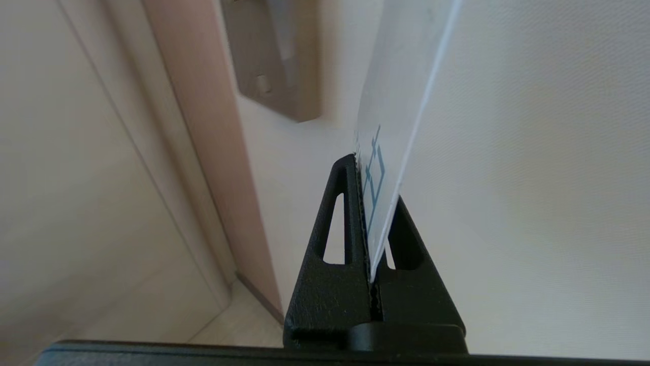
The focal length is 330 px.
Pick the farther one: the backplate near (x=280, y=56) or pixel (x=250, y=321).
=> pixel (x=250, y=321)
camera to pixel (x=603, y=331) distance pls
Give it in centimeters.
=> 19.0 cm
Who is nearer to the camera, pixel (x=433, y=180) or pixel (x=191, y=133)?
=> pixel (x=433, y=180)
